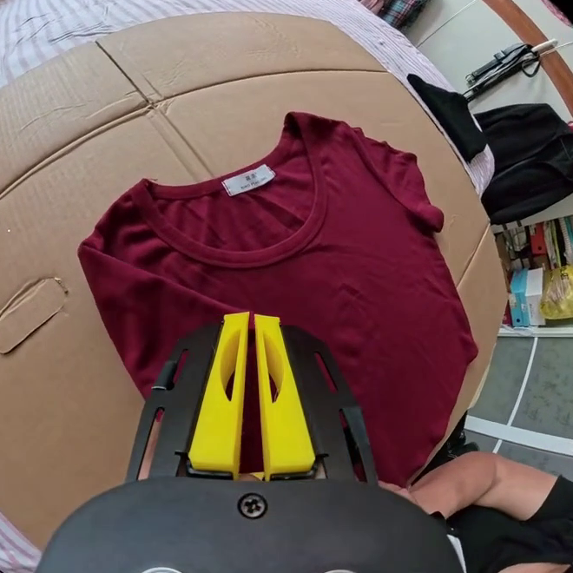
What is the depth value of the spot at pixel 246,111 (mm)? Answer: 445 millimeters
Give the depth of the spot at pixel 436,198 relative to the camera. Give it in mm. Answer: 670 millimeters
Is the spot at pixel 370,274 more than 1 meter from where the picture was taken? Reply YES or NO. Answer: NO
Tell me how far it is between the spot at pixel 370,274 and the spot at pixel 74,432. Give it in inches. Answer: 23.4 inches
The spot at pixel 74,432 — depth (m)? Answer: 0.230 meters
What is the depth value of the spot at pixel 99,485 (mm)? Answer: 225 millimeters
